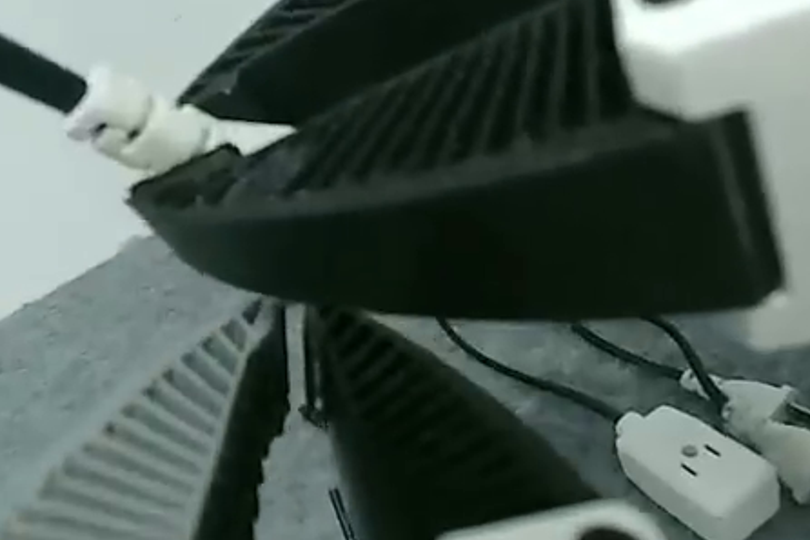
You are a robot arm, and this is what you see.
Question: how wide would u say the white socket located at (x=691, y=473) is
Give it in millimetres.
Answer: 34

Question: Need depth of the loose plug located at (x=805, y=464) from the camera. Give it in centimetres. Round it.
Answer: 29

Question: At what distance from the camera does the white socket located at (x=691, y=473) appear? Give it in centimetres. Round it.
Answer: 29

